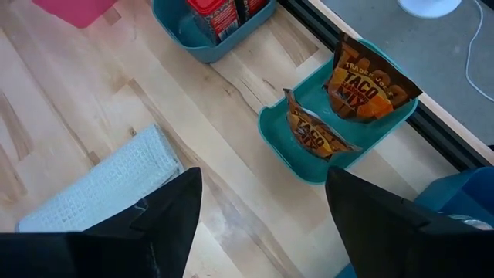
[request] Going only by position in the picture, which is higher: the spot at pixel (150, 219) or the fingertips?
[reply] The fingertips are higher in the picture.
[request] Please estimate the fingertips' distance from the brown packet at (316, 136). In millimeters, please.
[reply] roughly 140 millimeters
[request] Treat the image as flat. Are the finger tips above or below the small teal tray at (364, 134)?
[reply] The finger tips appear below the small teal tray at (364, 134) in the image.
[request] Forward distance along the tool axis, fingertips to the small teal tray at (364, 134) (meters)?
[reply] Approximately 0.185 meters.
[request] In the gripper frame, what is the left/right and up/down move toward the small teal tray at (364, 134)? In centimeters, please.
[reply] Move the gripper 13.1 centimeters to the right and 4.6 centimeters down.
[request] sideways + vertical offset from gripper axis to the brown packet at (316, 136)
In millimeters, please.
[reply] The alignment correction needed for the brown packet at (316, 136) in the gripper's frame is 56 millimeters to the right and 26 millimeters down.
